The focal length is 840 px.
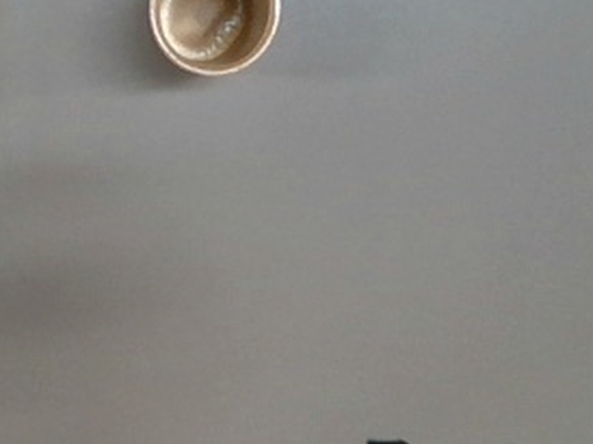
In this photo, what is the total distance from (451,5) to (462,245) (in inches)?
7.30

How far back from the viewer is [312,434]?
2.289 feet

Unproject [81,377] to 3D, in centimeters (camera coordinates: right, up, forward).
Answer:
(-17.0, -12.3, 65.5)

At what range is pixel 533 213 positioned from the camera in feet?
2.244

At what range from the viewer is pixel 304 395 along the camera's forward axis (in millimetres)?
689

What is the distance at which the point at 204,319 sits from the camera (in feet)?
2.168

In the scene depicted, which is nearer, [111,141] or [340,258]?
[111,141]

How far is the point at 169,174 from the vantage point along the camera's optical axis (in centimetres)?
63.0

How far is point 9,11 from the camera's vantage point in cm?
58.2

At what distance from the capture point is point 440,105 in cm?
65.1

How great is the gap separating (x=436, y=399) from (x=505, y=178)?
7.31 inches

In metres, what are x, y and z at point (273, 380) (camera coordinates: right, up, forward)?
(-0.020, -0.124, 0.681)

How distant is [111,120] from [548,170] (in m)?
0.338

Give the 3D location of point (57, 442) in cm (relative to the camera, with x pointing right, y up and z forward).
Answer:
(-19.2, -17.7, 66.5)

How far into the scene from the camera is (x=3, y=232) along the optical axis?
2.029 feet

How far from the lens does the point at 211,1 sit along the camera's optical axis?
0.600m

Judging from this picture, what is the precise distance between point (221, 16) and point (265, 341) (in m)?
0.255

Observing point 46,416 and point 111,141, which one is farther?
point 46,416

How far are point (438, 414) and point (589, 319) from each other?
0.466ft

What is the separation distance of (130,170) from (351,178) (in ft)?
0.553

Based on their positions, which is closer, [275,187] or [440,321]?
[275,187]
